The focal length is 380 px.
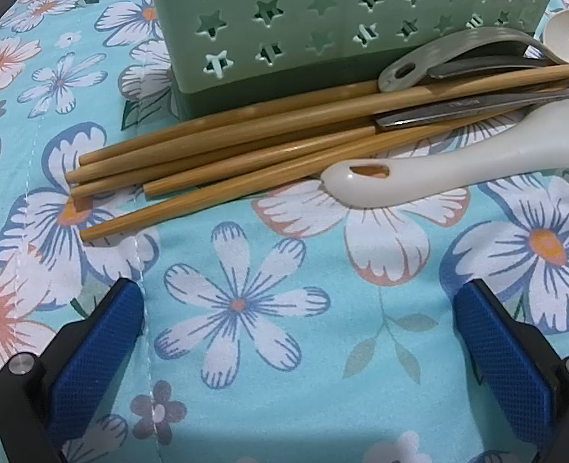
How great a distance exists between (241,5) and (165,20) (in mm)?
25

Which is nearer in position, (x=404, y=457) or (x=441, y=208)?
(x=404, y=457)

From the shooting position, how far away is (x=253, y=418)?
0.303 feet

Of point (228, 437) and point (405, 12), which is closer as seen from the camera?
point (228, 437)

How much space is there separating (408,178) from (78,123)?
5.41 inches

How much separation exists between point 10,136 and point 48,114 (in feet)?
0.072

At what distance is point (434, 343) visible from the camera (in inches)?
3.94

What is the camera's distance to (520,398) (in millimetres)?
70

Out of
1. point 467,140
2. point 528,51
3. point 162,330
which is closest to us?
point 162,330

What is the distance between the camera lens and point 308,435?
3.51 inches

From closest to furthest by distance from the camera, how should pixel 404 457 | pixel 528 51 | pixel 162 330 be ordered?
pixel 404 457 < pixel 162 330 < pixel 528 51

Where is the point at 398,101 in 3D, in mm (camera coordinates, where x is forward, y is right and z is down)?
(129, 42, -47)

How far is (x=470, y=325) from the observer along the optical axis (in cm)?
9.6

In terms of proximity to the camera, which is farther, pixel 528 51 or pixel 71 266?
pixel 528 51

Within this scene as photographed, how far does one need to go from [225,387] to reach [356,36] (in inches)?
4.94

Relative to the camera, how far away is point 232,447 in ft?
0.290

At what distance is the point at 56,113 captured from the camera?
5.86 inches

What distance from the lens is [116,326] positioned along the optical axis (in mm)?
94

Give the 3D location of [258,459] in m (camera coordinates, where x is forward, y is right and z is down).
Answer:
(0.086, -0.007, 0.060)

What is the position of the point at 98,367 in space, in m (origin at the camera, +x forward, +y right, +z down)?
(0.083, -0.046, 0.035)

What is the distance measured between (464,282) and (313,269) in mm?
47

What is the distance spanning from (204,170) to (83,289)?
0.058 metres

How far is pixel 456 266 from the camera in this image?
0.111 metres
